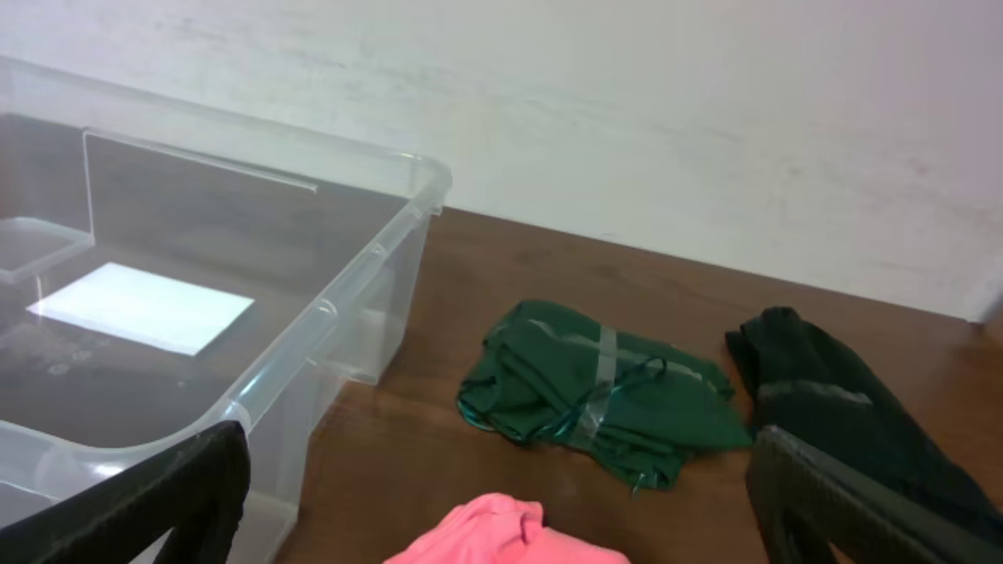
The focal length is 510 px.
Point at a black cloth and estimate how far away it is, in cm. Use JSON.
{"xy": [820, 394], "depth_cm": 36.7}
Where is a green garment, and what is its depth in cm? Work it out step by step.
Position in the image: (527, 389)
Edge pixels: (482, 354), (738, 447)
Size in the image = √((738 - 482)² + (447 - 354)²) = 272 px
Physical size ≈ 16.7 cm
Depth = focal length · physical size / size in the image = 510 · 16.7 / 272 = 31.3 cm
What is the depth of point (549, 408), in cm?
31.1
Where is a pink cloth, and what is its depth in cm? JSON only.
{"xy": [492, 531], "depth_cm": 23.2}
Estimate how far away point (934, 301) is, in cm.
61.4
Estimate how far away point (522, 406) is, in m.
0.313
